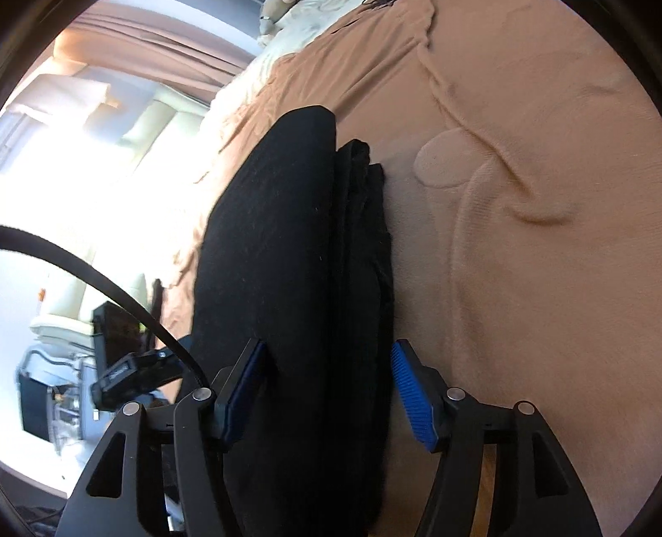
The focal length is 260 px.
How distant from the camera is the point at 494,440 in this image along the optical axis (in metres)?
0.053

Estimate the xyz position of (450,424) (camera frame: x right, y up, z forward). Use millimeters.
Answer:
(34, -44, 59)

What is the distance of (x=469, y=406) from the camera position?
0.062m

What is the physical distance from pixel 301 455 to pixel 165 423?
0.055 metres

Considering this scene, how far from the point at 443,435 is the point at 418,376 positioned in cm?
2.6

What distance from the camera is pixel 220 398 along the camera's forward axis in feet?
0.223

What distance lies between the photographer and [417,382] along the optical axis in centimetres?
7.7

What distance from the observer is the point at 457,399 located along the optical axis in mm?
66

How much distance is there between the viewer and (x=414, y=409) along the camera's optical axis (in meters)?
0.074

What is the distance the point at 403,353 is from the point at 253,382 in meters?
0.059

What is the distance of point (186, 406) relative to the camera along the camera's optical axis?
0.062m

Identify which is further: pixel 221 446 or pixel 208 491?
pixel 221 446

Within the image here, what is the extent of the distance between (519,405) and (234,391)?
92mm

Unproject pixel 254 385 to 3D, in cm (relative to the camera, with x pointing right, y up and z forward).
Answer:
(-2.9, -4.4, 8.9)

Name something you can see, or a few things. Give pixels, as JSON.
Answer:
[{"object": "folded pants", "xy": [289, 246]}]

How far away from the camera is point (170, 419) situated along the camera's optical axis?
5.9cm
